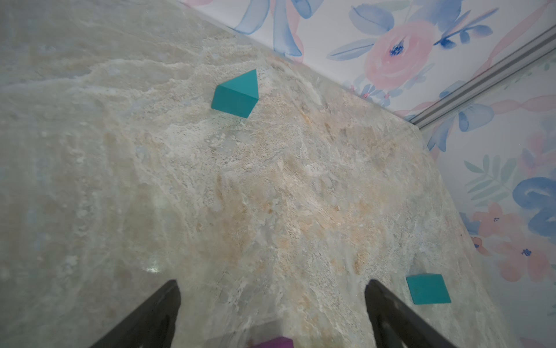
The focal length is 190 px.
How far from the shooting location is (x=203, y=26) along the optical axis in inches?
9.54

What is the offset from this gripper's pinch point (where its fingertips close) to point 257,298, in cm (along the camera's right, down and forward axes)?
(-1.3, 3.7, 5.5)

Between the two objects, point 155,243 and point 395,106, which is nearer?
point 155,243

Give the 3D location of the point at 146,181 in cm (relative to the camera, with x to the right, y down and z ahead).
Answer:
(-9.4, 0.3, 14.3)

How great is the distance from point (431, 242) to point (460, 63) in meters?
0.365

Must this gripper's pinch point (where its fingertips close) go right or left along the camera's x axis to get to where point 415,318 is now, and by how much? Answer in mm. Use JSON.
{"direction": "right", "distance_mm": 50}

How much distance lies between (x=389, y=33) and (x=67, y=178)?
46.0 cm

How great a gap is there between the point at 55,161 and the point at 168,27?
171 mm

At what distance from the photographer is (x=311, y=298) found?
173 mm

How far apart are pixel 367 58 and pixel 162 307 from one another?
17.86 inches

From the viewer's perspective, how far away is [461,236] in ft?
1.264

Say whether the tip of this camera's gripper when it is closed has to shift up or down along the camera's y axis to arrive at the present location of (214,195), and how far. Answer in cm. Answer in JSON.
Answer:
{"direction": "up", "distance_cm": 3.6}

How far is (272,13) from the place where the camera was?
11.28 inches

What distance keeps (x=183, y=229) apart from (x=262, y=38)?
30.1 cm

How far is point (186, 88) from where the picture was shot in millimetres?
193

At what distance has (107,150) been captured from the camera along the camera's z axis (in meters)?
0.139

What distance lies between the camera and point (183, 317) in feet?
0.406

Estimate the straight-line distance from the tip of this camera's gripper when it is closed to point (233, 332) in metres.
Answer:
0.069

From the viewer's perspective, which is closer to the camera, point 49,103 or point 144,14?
point 49,103

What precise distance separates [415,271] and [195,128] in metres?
0.324

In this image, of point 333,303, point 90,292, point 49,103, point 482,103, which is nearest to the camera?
point 90,292

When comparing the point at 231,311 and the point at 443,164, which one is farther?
the point at 443,164

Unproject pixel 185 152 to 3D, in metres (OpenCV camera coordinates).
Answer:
(-0.076, -0.020, 0.167)

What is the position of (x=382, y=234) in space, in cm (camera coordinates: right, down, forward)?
(14.5, 7.2, 26.0)

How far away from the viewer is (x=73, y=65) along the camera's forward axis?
0.490 ft

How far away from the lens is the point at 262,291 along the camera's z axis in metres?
0.154

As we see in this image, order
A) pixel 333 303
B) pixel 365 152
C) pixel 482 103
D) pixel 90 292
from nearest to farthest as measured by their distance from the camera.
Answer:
pixel 90 292
pixel 333 303
pixel 365 152
pixel 482 103
